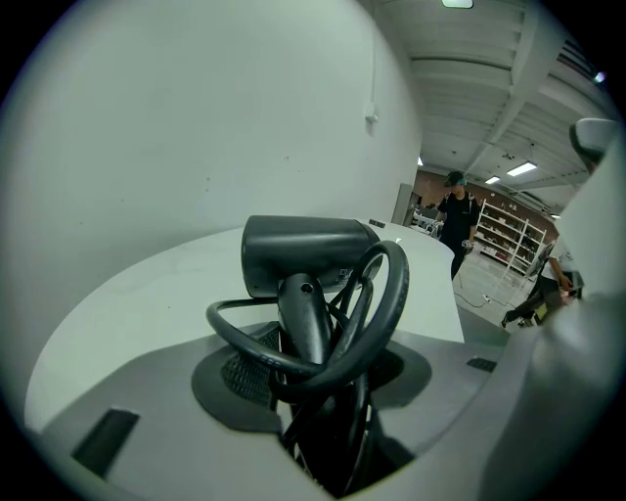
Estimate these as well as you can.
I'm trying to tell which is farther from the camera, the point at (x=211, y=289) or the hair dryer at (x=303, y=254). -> point at (x=211, y=289)
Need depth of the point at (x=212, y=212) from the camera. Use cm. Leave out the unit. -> 35.4
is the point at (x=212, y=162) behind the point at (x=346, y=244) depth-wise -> Yes
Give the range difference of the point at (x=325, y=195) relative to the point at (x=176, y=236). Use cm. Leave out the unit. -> 35.3
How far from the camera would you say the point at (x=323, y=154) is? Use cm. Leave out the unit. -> 54.5
